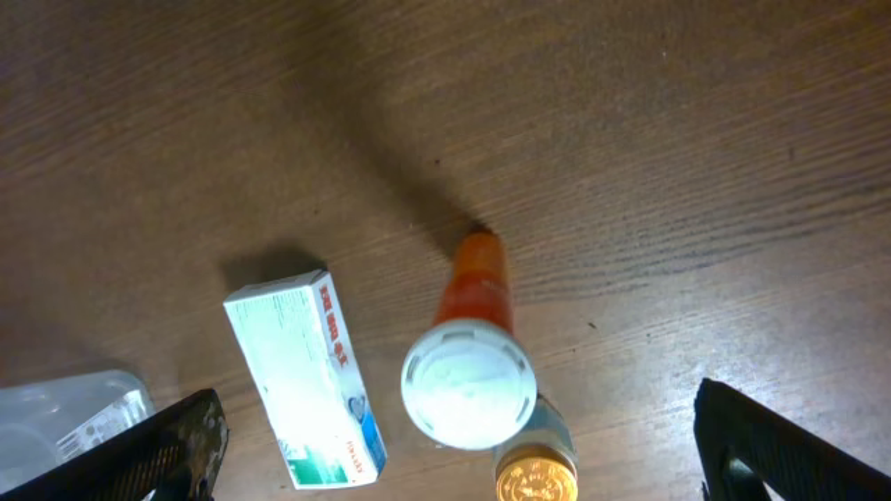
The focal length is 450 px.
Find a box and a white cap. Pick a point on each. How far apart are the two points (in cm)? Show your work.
Box: pixel (286, 317), depth ≈ 23.3 cm
White cap: pixel (468, 376), depth ≈ 11.2 cm
Difference across the image ≈ 8.7 cm
Depth difference = 23.3 − 11.2 = 12.1 cm
Straight-line distance = √(difference across the image² + depth difference²) = √(8.7² + 12.1²) = 14.9 cm
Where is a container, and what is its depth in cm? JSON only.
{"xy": [536, 458], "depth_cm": 21.3}
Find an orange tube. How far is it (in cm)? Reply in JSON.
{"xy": [478, 291], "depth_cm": 14.6}
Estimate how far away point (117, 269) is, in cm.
27.4
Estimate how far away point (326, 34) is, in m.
0.230
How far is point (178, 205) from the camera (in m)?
0.260
